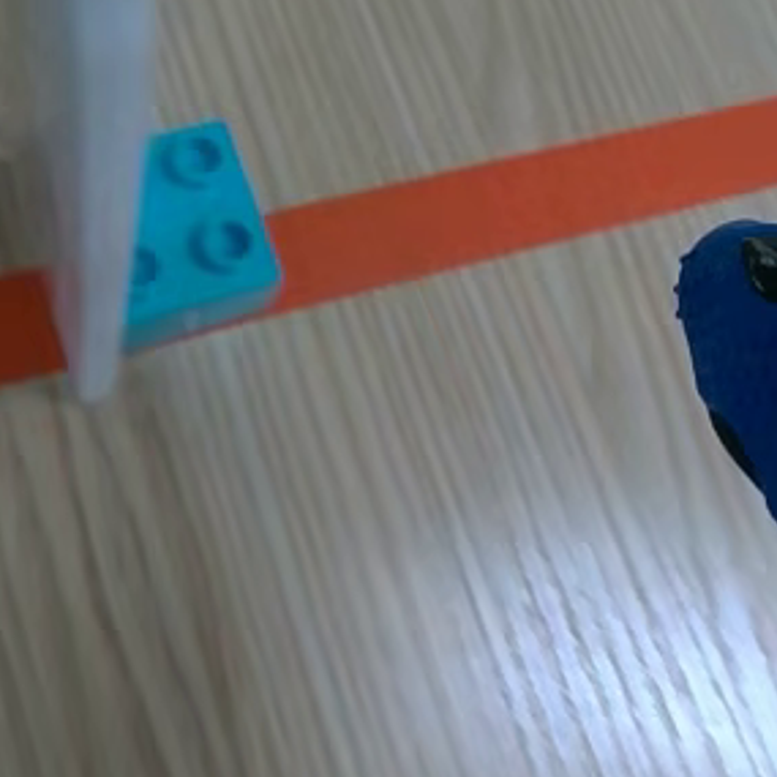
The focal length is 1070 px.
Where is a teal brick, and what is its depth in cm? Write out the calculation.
Location: (200, 224)
Endpoints: (150, 140), (208, 325)
Span in pixels = sqrt((208 - 150)**2 + (325 - 140)**2) = 194 px
Physical span ~ 3.4 cm
Distance from the camera = focal length * physical span / span in pixels = 1070 * 3.4 / 194 = 18.8 cm
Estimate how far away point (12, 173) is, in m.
0.201
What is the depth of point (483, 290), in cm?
21.0
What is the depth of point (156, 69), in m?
0.214
